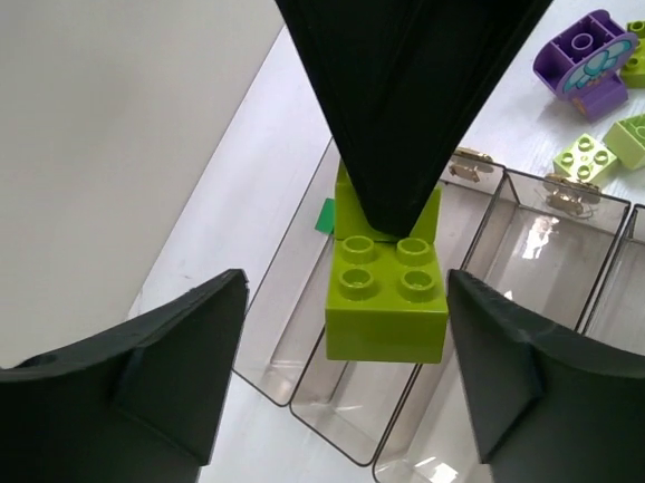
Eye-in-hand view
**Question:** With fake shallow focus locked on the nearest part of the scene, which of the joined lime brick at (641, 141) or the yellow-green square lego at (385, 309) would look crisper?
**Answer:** The yellow-green square lego.

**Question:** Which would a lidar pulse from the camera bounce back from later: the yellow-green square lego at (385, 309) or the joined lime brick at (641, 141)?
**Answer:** The joined lime brick.

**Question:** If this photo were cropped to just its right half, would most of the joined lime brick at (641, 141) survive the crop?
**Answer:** Yes.

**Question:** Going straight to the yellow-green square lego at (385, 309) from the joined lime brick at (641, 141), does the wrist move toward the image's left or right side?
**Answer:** Left.

